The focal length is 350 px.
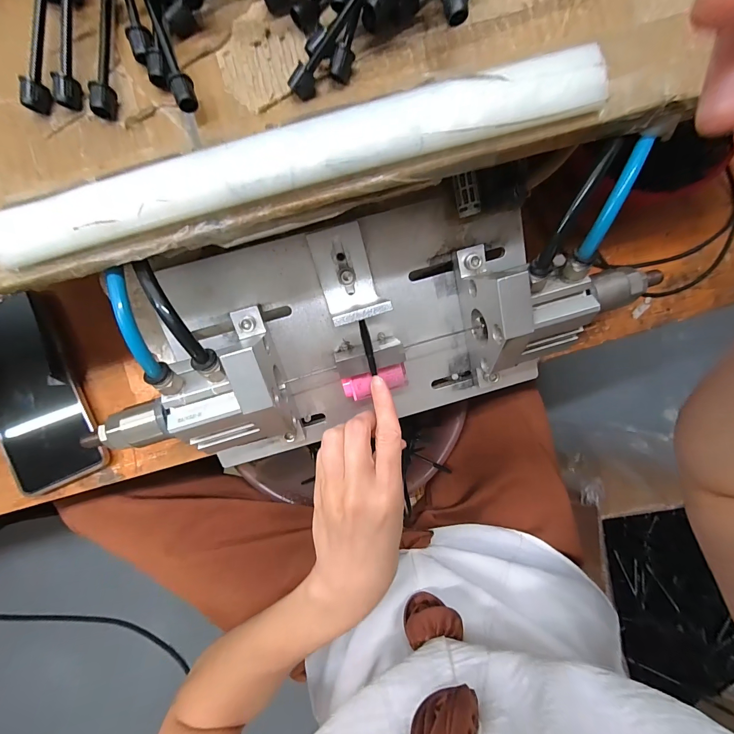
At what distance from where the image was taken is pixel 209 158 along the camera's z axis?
162 mm

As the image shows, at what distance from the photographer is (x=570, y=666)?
20.5cm

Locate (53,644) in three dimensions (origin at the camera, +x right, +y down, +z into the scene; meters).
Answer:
(-1.285, 1.142, 1.390)

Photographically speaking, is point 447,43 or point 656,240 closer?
point 447,43

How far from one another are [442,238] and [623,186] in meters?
0.11

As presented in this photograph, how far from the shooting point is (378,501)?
0.695 ft

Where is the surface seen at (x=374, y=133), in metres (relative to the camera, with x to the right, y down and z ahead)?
(0.003, -0.105, 0.163)

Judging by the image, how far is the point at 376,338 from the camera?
0.906 ft

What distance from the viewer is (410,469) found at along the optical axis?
0.49 m

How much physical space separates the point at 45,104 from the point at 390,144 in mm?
166

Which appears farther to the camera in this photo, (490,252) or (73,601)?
(73,601)

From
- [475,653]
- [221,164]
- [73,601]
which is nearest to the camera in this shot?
[221,164]

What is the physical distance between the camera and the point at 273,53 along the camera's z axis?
17.9 cm

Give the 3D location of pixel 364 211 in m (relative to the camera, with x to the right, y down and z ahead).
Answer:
(-0.002, -0.117, 0.273)

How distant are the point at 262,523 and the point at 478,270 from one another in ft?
1.24

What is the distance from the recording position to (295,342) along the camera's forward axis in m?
0.27

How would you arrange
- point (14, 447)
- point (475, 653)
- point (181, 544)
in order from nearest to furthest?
point (475, 653) → point (14, 447) → point (181, 544)

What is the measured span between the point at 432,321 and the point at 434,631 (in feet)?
0.82

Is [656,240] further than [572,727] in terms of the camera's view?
Yes

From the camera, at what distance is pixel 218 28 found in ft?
0.58

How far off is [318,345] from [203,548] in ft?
0.93

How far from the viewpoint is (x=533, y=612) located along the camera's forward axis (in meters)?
0.32

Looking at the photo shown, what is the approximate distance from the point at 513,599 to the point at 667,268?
13.36 inches
